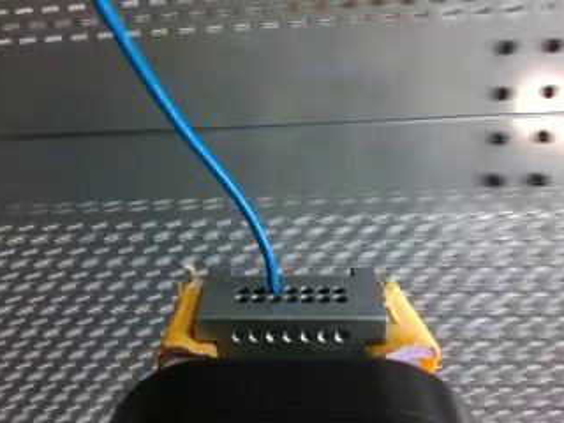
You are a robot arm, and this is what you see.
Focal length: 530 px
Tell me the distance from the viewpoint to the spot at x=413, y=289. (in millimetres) 407 millimetres.
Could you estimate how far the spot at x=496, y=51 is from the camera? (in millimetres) 364 millimetres.
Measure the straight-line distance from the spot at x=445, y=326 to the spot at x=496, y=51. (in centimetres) 20.4 centimetres.
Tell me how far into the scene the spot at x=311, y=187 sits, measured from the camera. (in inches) 15.6 inches.
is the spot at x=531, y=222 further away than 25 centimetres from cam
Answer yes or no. Yes.
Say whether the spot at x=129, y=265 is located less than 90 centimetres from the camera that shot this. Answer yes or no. Yes.
